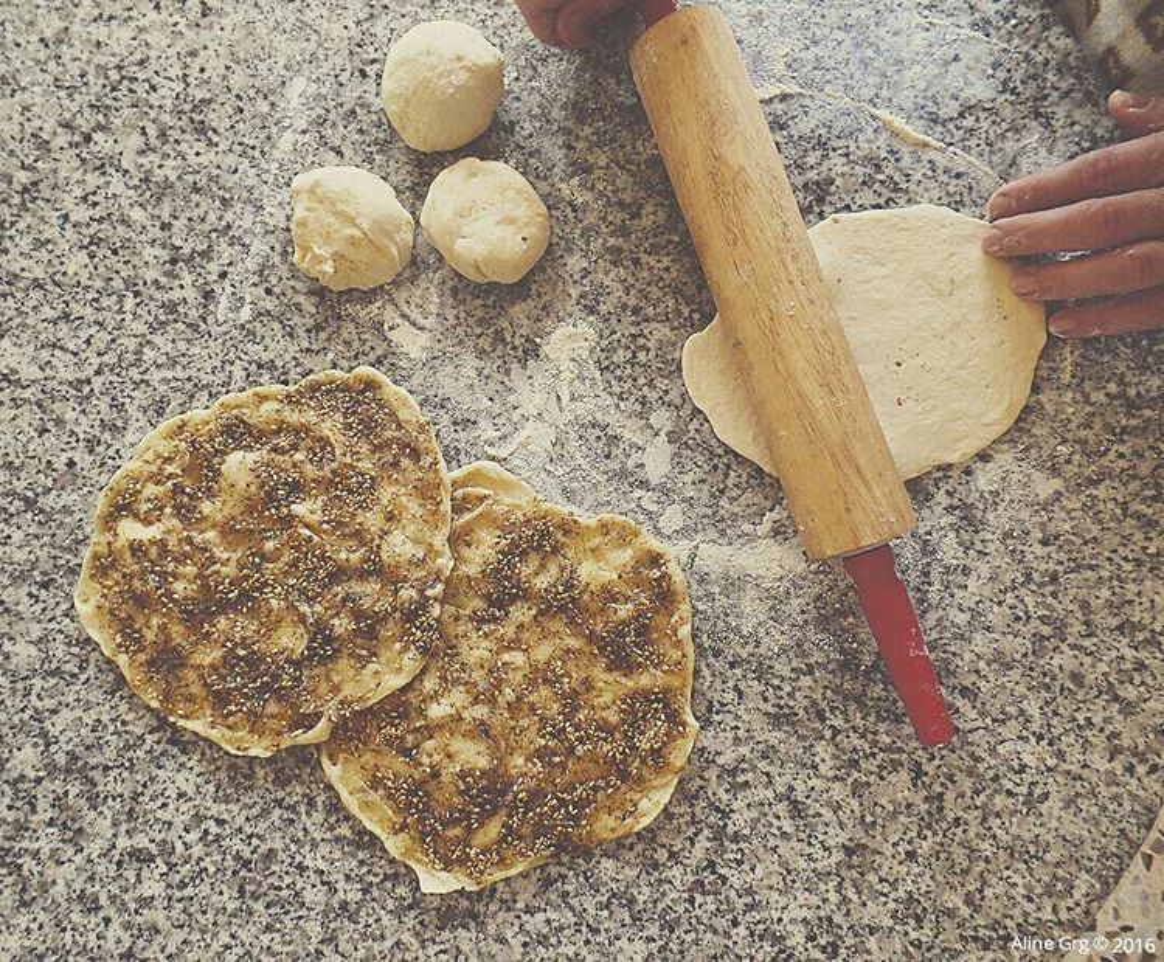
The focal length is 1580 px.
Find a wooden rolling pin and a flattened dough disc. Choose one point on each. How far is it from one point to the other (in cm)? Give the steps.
Wooden rolling pin: at (770, 286), depth ≈ 69.4 cm
Flattened dough disc: at (904, 339), depth ≈ 72.6 cm
Gap across the image ≈ 6.8 cm
Depth gap = 72.6 - 69.4 = 3.2 cm
Total distance = √(gap across the image² + depth gap²) = √(6.8² + 3.2²) = 7.5 cm
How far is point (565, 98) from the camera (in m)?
0.758
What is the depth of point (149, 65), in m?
0.754
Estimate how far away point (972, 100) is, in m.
0.749
